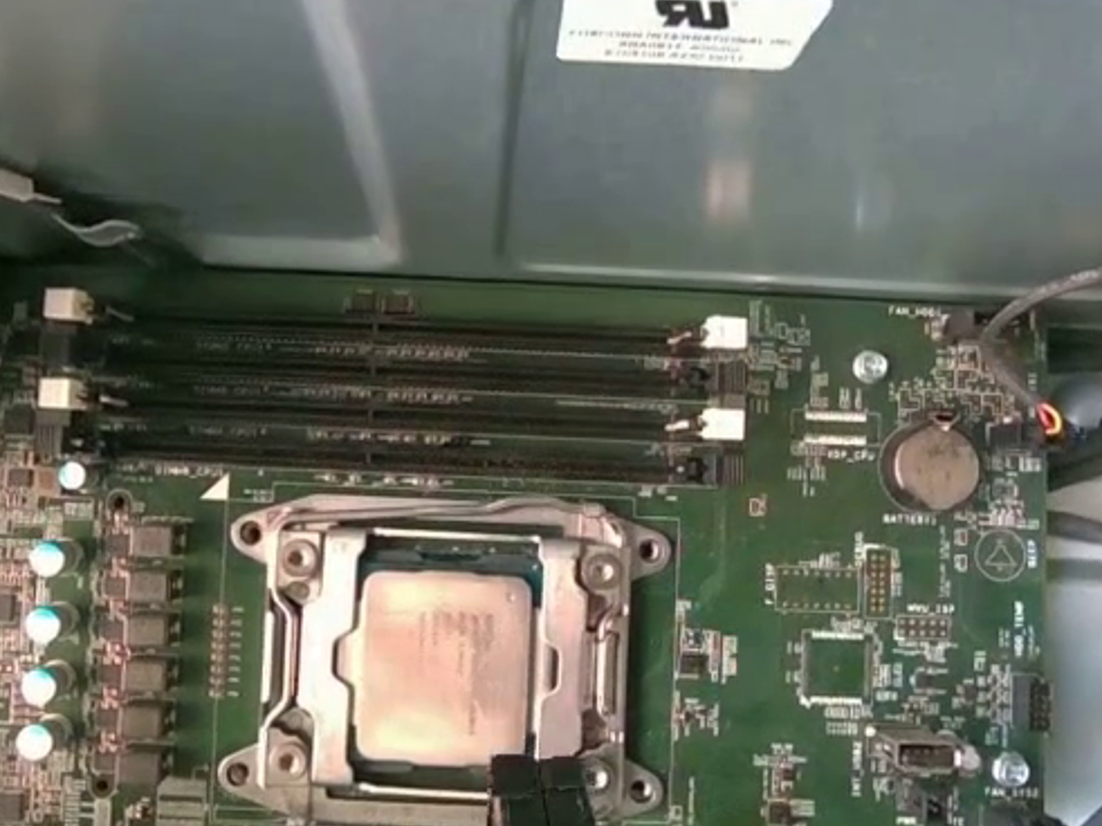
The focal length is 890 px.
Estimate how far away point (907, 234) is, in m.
0.18
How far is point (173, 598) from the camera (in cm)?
20.7
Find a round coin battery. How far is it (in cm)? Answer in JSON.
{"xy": [934, 465], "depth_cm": 20.7}
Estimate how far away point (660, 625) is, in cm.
21.0
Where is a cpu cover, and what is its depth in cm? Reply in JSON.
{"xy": [604, 649], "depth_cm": 20.2}
